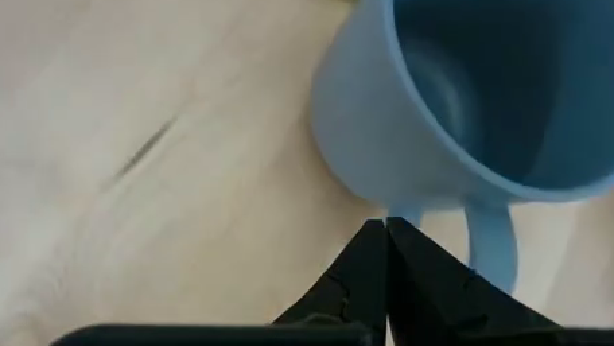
| measured depth of point (x=613, y=62) (inches) | 5.0 |
| measured depth of point (x=493, y=300) (inches) | 2.5 |
| point (x=313, y=38) distance from viewpoint (inches) | 7.5 |
| point (x=167, y=55) / point (x=313, y=38) distance (inches) | 2.4 |
